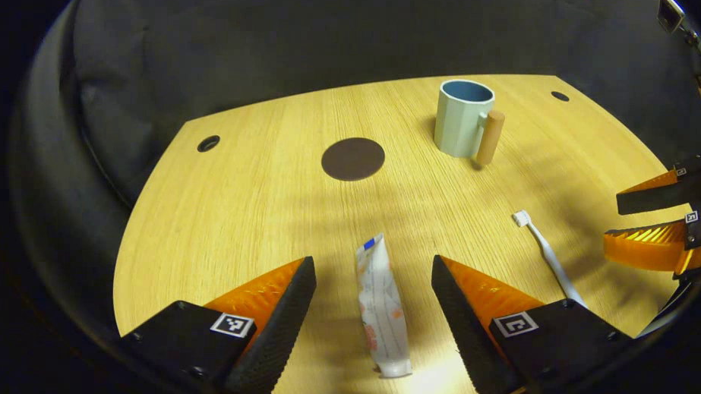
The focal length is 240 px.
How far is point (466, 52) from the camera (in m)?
0.45
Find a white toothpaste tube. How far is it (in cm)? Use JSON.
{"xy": [382, 313], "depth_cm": 16.2}
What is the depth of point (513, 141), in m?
0.32
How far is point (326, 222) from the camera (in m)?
0.24
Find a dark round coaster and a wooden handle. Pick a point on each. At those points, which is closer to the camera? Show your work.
Dark round coaster: at (352, 161), depth ≈ 31.5 cm
Wooden handle: at (497, 118), depth ≈ 22.5 cm
Depths: 22.5 < 31.5
Answer: wooden handle
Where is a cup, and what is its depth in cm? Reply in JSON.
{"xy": [466, 123], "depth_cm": 25.9}
